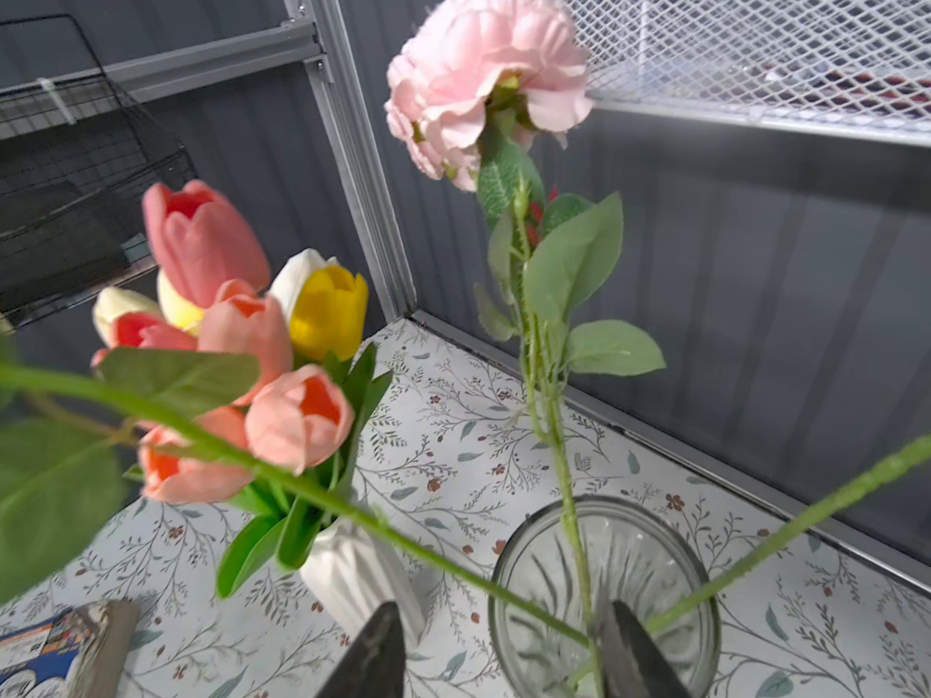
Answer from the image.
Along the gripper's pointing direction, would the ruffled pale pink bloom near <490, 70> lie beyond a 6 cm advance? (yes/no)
Yes
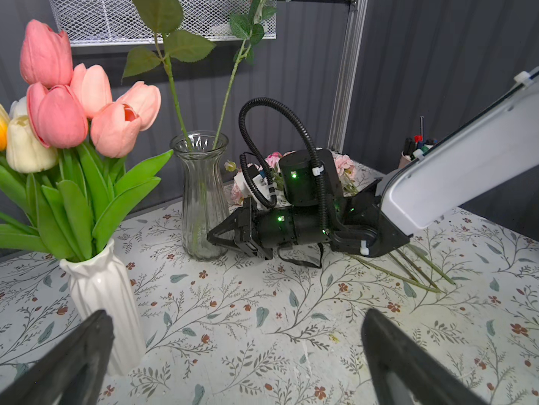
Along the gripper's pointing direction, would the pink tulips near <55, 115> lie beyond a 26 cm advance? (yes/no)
No
